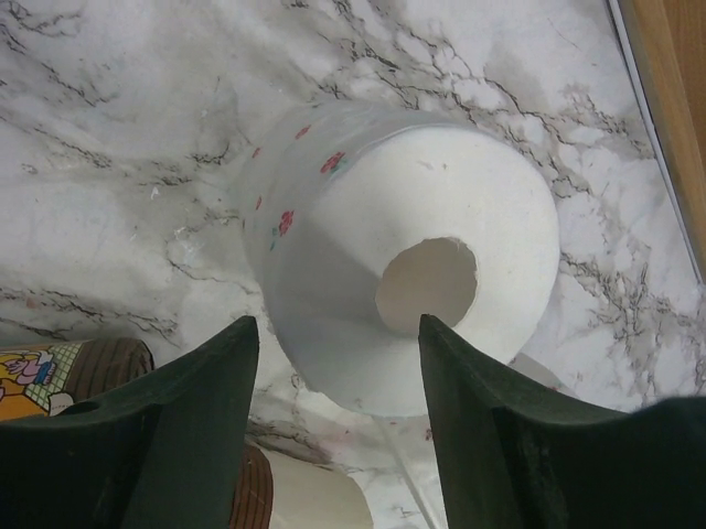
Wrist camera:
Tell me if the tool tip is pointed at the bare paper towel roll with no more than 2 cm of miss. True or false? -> false
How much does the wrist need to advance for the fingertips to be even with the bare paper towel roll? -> Around 1.5 cm to go.
